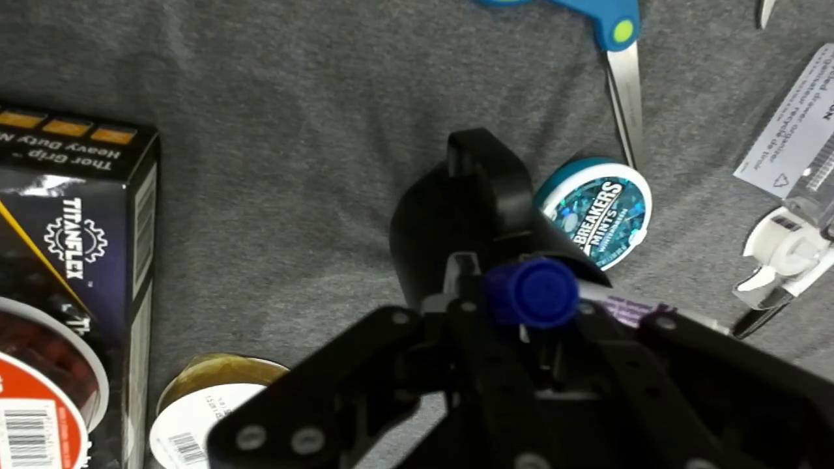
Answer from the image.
How wide should I open the fingers to get around the blue cap in m? -> 0.03m
dist the round mint tin seen at 595,194 to the blue cap seen at 531,287 in m? -> 0.17m
Between the blue cap and the round mint tin, which is nearer the lens? -> the blue cap
Camera-to-small handle seen at 479,157 range in m? -> 0.20m
